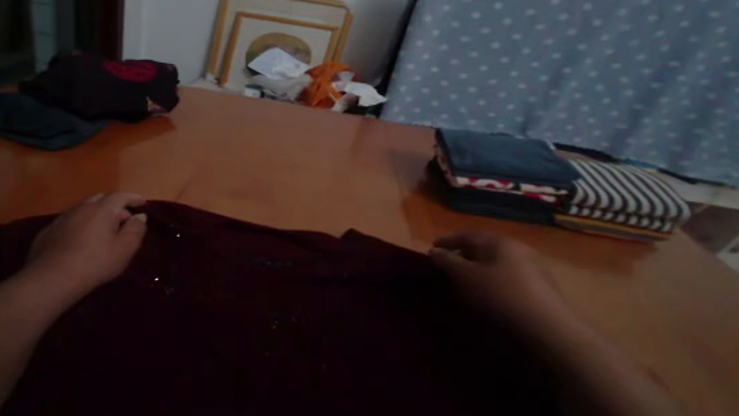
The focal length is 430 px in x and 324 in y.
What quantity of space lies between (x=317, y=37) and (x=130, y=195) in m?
1.23

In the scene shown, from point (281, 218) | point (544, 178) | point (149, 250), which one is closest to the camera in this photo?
point (149, 250)

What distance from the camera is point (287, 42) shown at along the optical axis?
4.611 ft

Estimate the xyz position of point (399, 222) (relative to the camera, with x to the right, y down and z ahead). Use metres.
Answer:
(0.037, 0.021, 0.611)

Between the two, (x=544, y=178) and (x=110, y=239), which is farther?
(x=544, y=178)

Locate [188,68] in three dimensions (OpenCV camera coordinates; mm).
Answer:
(-707, -713, 1522)

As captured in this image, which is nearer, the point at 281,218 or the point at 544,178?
the point at 281,218

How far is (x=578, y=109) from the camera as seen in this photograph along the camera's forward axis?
62.05 inches

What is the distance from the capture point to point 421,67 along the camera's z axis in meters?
1.36

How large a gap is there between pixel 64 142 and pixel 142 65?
24.3cm

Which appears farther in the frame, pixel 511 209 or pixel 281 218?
pixel 511 209

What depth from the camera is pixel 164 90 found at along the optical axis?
68.1 cm

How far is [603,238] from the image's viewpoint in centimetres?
73.3

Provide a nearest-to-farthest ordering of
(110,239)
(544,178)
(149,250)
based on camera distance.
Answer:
(110,239) → (149,250) → (544,178)

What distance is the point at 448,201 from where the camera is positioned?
68.3 cm

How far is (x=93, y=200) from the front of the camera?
1.281 ft

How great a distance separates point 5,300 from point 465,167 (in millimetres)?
530

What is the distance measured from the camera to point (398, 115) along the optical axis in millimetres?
1473

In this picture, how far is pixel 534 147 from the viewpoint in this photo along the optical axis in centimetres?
68.8

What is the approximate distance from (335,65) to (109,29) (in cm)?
78.0

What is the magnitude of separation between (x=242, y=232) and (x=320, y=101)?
38.79 inches

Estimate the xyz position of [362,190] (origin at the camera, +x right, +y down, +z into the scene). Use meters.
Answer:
(-0.010, -0.035, 0.658)

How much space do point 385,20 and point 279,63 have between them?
41.7 cm
